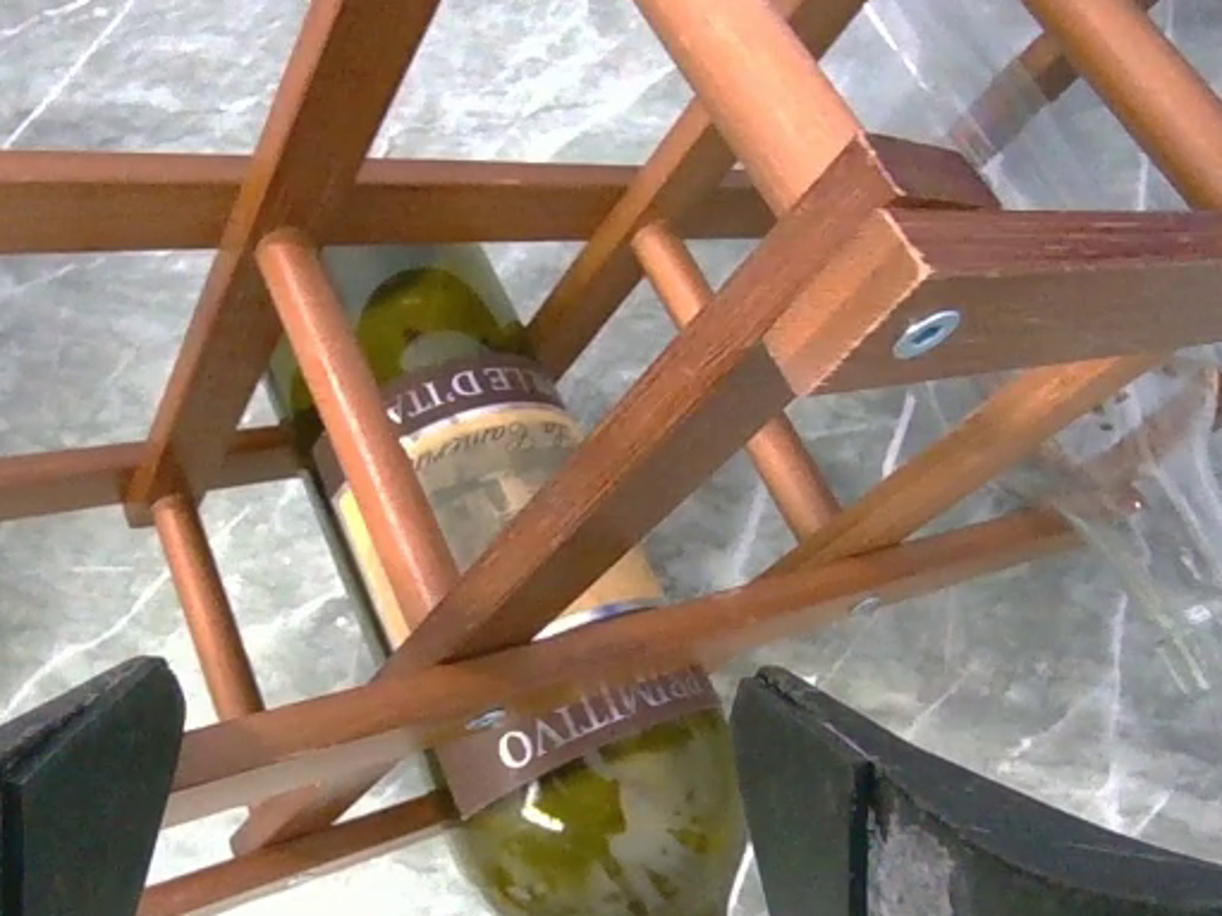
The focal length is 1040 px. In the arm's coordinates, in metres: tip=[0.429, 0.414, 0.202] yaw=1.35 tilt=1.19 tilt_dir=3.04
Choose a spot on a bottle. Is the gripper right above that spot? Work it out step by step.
Bottle: at (599, 840)
Spot straight below the gripper: (528, 729)
Error right in the picture ≈ 0.003 m
Error up in the picture ≈ -0.018 m
Picture right, in the arm's axes = (cos(yaw), sin(yaw)) = (cos(1.35), sin(1.35)) = (0.219, 0.976)
Picture up, in the arm's axes = (-sin(yaw), cos(yaw)) = (-0.976, 0.219)
Move = error right × picture right + error up × picture up = 0.003 × (0.219, 0.976) + (-0.018) × (-0.976, 0.219) = (0.018, -0.001) m
Goal = tip + move = (0.429, 0.414) + (0.018, -0.001) = (0.447, 0.413) m
Distance to move = √(0.018² + (-0.001)²) = 0.018 m
Lined up (within 0.02 m)? 0.018 < 0.02, so yes
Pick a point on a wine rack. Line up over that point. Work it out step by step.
Wine rack: at (902, 285)
Spot straight below the gripper: (528, 729)
Error right in the picture ≈ 0.060 m
Error up in the picture ≈ 0.029 m
Picture right, in the arm's axes = (cos(yaw), sin(yaw)) = (cos(1.35), sin(1.35)) = (0.219, 0.976)
Picture up, in the arm's axes = (-sin(yaw), cos(yaw)) = (-0.976, 0.219)
Move = error right × picture right + error up × picture up = 0.060 × (0.219, 0.976) + 0.029 × (-0.976, 0.219) = (-0.015, 0.065) m
Goal = tip + move = (0.429, 0.414) + (-0.015, 0.065) = (0.414, 0.479) m
Distance to move = √((-0.015)² + 0.065²) = 0.067 m
Lined up already (within 0.02 m)? 0.067 ≥ 0.02, so no
